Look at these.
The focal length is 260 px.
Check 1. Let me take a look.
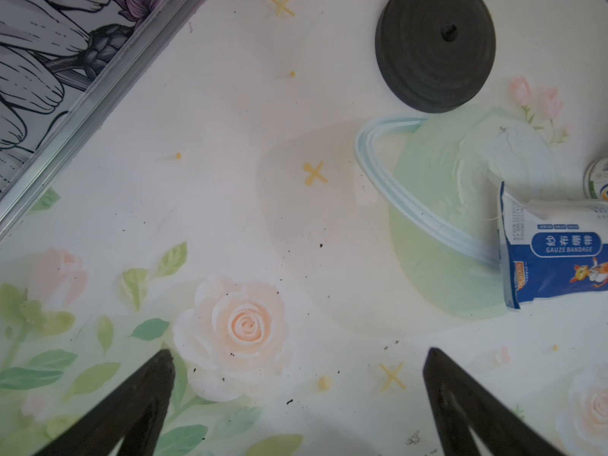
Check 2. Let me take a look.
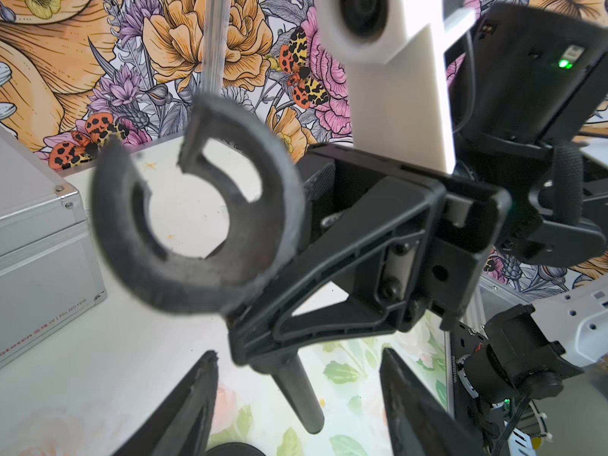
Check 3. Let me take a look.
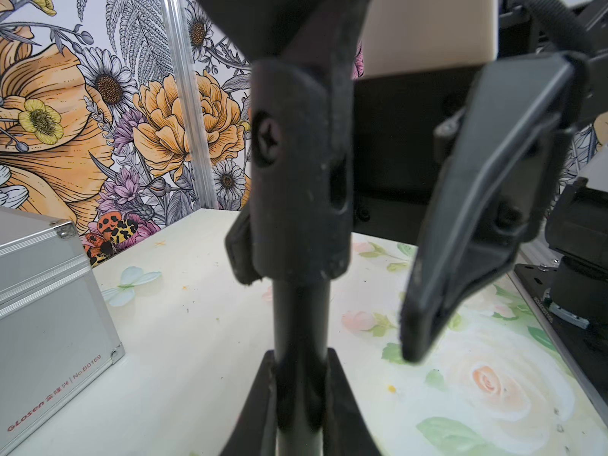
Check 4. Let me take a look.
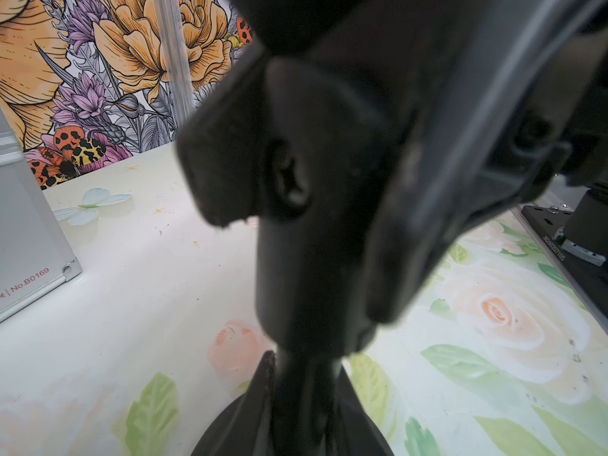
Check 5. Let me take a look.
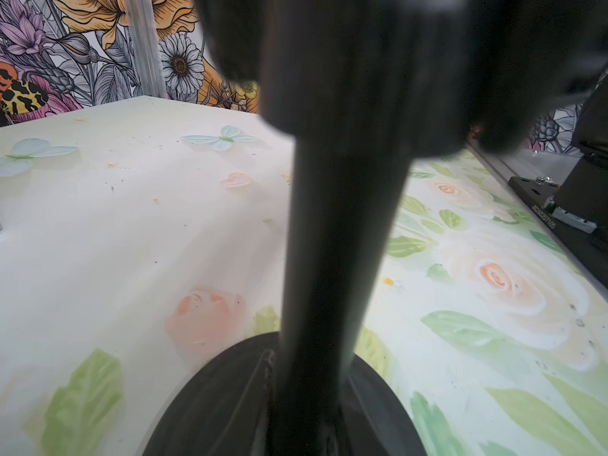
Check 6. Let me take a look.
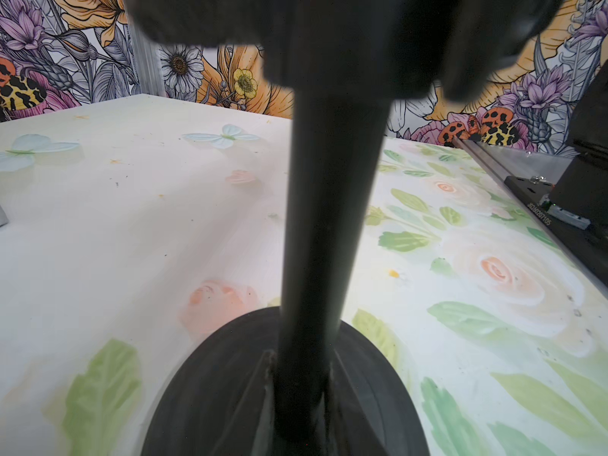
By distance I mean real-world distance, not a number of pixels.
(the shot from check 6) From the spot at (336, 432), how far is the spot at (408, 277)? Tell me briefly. I'd say 150 millimeters.
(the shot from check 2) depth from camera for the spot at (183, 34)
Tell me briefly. The depth is 564 millimeters.
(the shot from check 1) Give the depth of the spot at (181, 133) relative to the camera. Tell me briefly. 213 millimeters, roughly.
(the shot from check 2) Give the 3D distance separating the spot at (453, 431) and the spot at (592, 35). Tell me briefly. The distance is about 162 millimeters.
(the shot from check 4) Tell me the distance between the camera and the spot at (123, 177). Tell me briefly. Close to 452 millimeters.
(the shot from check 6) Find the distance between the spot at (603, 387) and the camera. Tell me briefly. Approximately 148 millimeters.
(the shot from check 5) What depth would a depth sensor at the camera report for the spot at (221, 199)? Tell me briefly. Looks like 267 millimeters.
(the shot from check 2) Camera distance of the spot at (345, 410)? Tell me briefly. 329 millimeters or so.
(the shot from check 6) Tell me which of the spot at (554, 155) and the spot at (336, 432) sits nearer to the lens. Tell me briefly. The spot at (336, 432) is closer to the camera.
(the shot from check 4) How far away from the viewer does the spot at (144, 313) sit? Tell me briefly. Depth: 221 millimeters.
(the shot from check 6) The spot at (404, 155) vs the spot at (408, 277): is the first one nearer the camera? no
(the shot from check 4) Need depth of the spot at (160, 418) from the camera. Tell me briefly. Roughly 158 millimeters.
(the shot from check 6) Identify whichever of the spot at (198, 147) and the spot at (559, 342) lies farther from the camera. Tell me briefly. The spot at (198, 147) is deeper.
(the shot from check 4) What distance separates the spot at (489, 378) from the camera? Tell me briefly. About 182 millimeters from the camera.
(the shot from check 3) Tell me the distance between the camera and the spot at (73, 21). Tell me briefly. It's 455 millimeters away.
